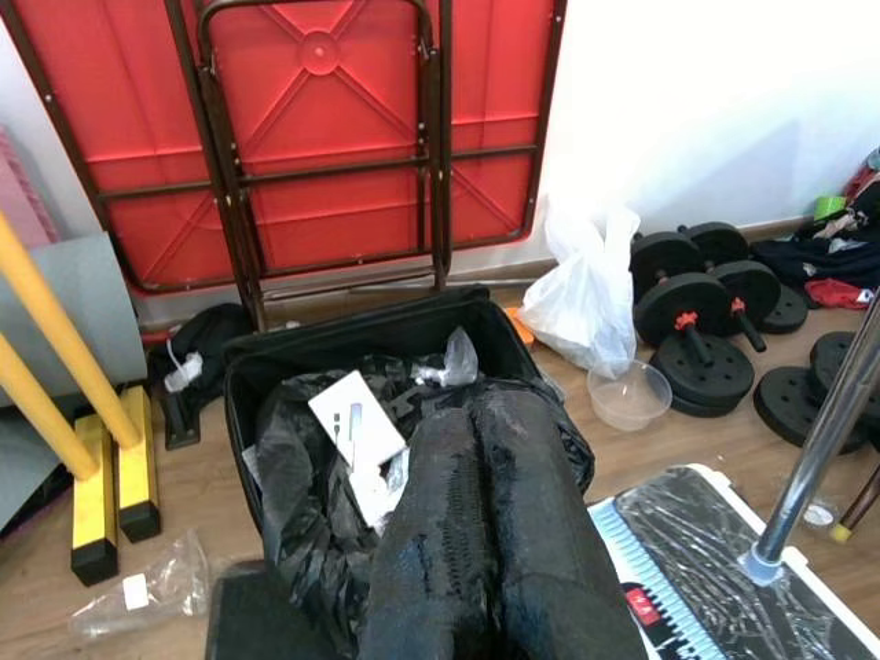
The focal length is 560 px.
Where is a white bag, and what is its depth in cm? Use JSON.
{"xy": [586, 296], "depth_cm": 122.3}
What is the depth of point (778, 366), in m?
1.29
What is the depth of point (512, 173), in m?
1.18
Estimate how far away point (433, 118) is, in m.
0.99
